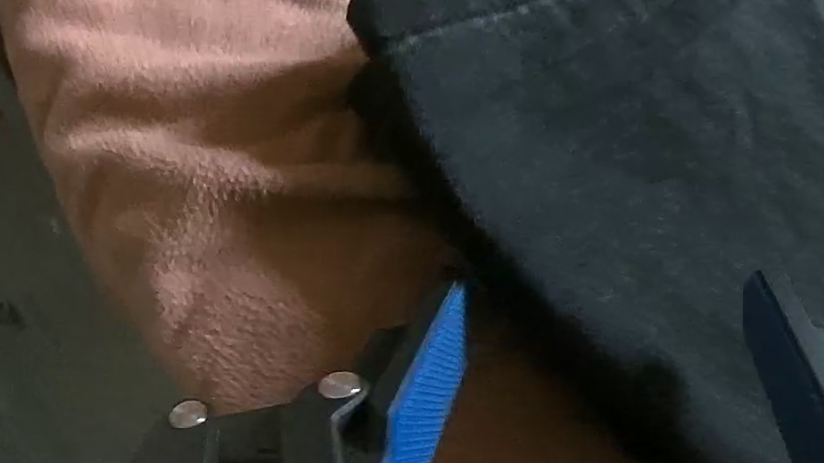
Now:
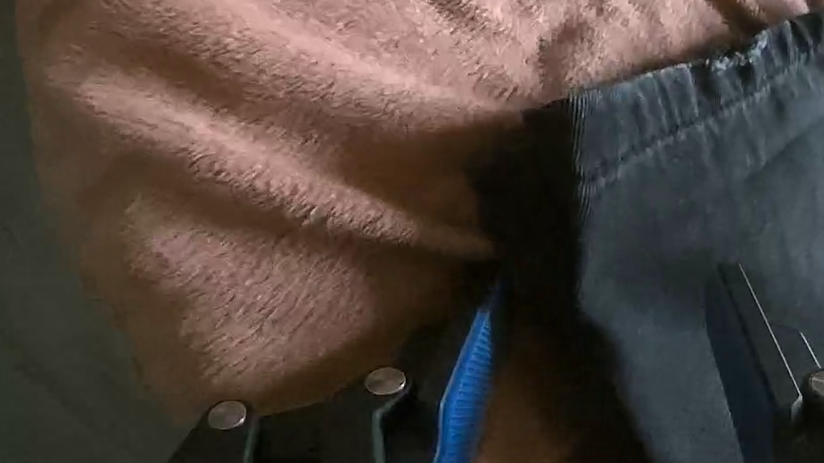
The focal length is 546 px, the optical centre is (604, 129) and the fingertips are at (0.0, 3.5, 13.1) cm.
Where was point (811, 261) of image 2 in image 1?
[751, 100]
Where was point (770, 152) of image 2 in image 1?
[651, 10]
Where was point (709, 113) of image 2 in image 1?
out of view
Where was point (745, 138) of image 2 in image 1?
[612, 2]
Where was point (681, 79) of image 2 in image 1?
out of view
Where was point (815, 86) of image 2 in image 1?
out of view
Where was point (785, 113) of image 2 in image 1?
out of view
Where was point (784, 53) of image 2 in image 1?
out of view
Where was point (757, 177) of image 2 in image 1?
[639, 33]
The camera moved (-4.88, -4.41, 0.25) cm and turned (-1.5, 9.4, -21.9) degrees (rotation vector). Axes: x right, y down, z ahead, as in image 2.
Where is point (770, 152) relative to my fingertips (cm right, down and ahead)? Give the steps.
Match in image 1: (651, 10)
Lens distortion: small
Without the rotation = (651, 10) rotated by (1.5, -9.4, 21.9) degrees = (607, 5)
Shift in x = 607 - 770 = -163 px
Pixels from centre = 607 - 604 = 3 px
Depth = (focal length * move right - pixels from centre * move ahead) / shift = (546 * (-4.88) - 3 * 0.25) / (-163) = (-2664.48 - 0.75) / (-163) = -2665.23 / (-163) = 16.4 cm
Right of the camera = (x - centre x) * depth / focal length = (770 - 604) * 16.4 / 546 = 5.0 cm
Down from the camera = (y - centre y) * depth / focal length = (152 - 129) * 16.4 / 546 = 0.7 cm
Offset = (right, down, depth) - fingertips = (5.0, 0.7, 16.4) - (0.0, 3.5, 13.1) = (5.0, -2.8, 3.3) cm
Between the fingers? no
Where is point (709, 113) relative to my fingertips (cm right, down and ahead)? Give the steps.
Match in image 1: out of view, so can't triangulate
Depth by eye ≈ 15.0 cm
Right of the camera = (x - centre x) * depth / focal length = (709 - 604) * 15.0 / 546 = 2.9 cm
Down from the camera = (y - centre y) * depth / focal length = (113 - 129) * 15.0 / 546 = -0.4 cm
Offset = (right, down, depth) - fingertips = (2.9, -0.4, 15.0) - (0.0, 3.5, 13.1) = (2.9, -3.9, 1.9) cm
Between the fingers? no
